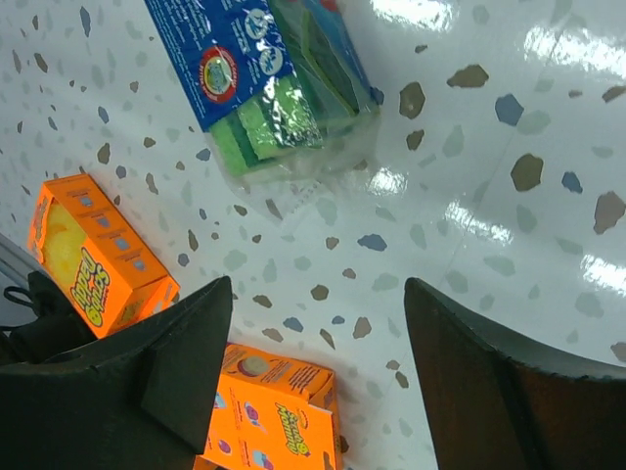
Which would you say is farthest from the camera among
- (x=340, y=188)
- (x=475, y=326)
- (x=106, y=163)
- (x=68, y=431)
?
(x=106, y=163)

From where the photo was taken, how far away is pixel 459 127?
0.20 metres

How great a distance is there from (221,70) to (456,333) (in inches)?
5.99

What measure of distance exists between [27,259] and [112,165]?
0.26 meters

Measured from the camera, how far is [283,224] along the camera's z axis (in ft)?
0.92

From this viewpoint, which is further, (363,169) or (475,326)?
(363,169)

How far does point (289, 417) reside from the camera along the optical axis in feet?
0.93

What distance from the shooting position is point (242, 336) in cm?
34.1

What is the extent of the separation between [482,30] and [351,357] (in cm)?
22.2

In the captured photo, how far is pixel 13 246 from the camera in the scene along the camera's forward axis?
20.12 inches

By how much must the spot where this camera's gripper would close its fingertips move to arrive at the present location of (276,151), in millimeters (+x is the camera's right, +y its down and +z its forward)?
(-19, -60, 30)

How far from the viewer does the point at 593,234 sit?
188 millimetres

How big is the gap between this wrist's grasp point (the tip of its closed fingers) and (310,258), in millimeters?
128

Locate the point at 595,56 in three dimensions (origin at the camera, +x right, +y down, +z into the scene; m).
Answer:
(0.120, -0.081, 0.167)

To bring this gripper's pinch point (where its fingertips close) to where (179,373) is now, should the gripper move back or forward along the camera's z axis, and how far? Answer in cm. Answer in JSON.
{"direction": "back", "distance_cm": 5.5}

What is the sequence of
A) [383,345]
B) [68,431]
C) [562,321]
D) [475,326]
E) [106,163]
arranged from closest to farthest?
[68,431]
[475,326]
[562,321]
[383,345]
[106,163]

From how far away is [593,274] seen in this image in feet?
0.64

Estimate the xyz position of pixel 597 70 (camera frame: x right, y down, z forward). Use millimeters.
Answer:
(122, -75, 168)

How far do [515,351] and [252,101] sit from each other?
14.5cm

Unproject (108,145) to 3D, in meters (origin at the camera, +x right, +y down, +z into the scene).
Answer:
(-0.194, -0.087, 0.349)

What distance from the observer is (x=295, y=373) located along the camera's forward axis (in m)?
0.30

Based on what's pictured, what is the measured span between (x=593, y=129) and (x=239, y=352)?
0.29 metres

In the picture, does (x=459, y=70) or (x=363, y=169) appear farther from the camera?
(x=363, y=169)

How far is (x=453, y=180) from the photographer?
0.21 meters

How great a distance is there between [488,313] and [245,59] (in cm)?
19.0

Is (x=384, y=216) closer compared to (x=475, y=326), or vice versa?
(x=475, y=326)

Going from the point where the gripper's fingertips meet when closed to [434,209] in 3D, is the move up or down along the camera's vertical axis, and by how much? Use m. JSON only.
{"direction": "up", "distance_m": 0.036}
